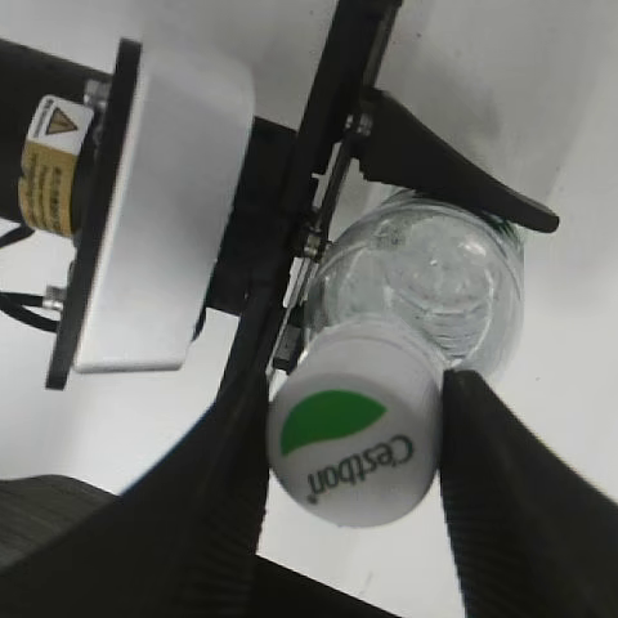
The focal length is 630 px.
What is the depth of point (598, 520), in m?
0.07
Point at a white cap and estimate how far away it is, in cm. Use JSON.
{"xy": [354, 439], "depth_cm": 11.2}
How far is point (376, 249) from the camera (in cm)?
17.3
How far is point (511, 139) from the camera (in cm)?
25.8
